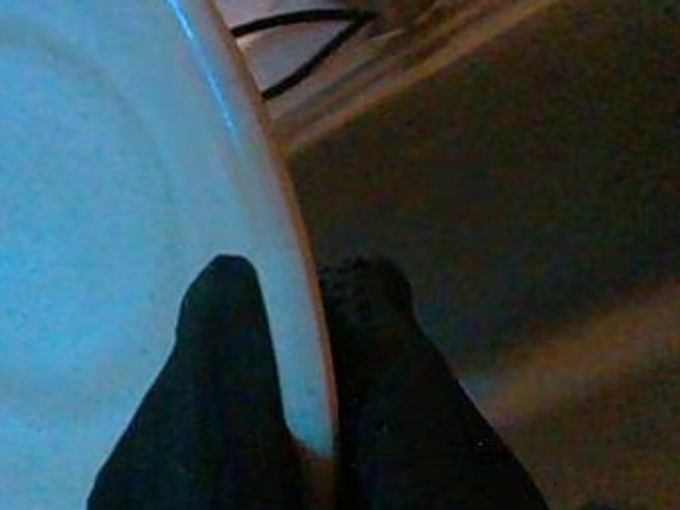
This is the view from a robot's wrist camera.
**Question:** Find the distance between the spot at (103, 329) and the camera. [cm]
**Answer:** 13.3 cm.

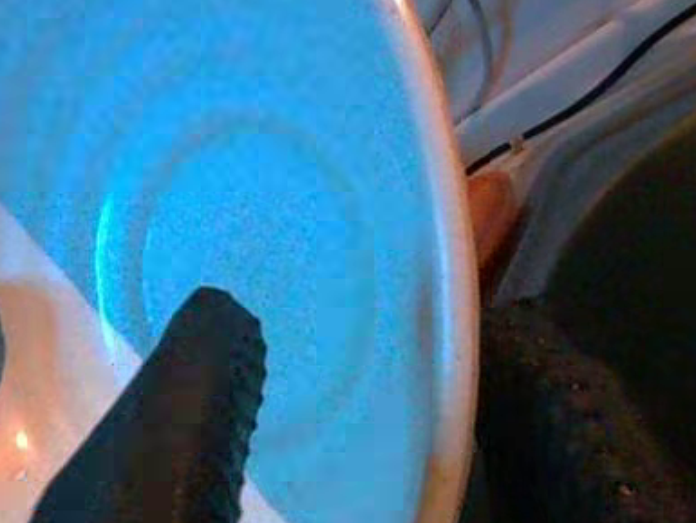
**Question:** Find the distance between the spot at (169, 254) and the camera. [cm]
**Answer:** 16.9 cm.

